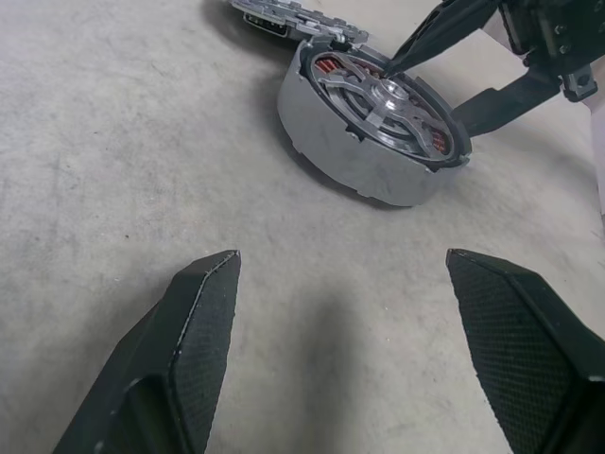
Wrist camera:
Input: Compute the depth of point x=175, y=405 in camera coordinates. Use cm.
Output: 6 cm.
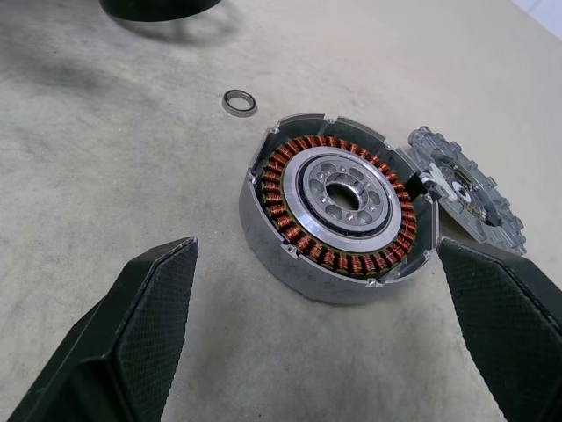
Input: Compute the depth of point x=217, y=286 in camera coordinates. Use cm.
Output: 14 cm.
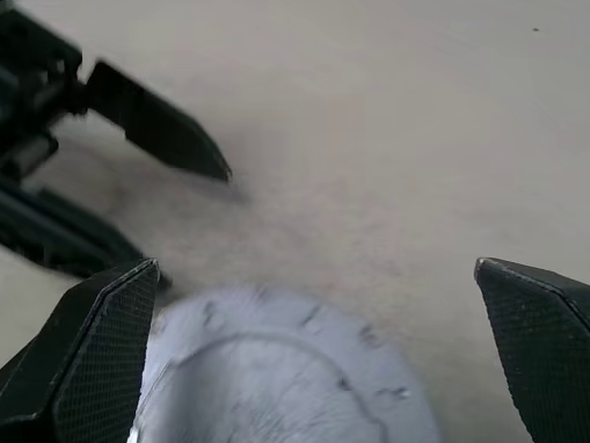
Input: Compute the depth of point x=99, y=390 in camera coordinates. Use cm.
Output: 7 cm.
